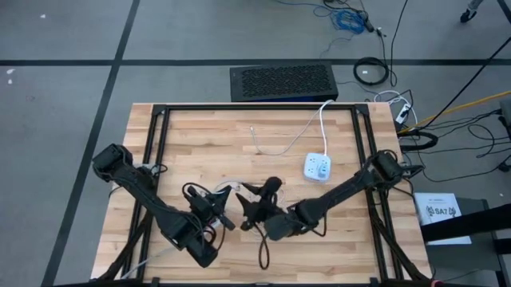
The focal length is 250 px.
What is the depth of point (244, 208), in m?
0.771
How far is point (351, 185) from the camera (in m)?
0.658
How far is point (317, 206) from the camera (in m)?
0.690
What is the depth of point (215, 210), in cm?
72.9
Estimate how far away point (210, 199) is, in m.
0.755
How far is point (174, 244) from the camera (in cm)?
65.7
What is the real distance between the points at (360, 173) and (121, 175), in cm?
59.7
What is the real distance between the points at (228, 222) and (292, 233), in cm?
18.2
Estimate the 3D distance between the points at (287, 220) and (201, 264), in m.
0.254
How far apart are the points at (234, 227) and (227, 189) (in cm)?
11.4
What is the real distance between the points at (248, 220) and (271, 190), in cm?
10.6
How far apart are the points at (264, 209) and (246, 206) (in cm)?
8.7
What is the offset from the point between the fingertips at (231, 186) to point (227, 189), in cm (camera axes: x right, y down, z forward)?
-0.9, 0.8, -1.2
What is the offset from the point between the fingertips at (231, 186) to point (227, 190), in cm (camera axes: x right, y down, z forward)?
-0.8, 1.0, -1.3
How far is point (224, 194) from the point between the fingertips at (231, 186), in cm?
3.4
